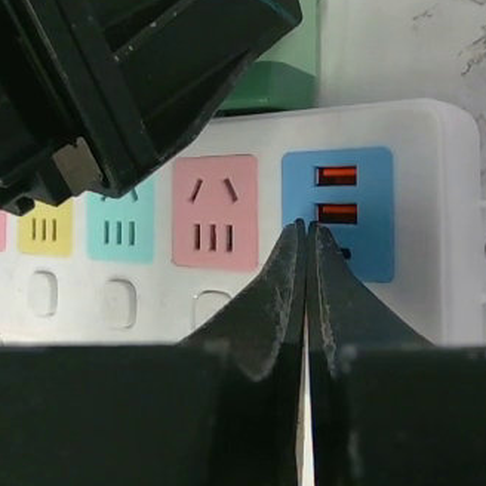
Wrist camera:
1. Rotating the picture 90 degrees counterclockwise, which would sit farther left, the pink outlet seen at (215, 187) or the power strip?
the pink outlet
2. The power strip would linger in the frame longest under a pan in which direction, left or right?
left
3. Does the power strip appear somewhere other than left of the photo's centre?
no
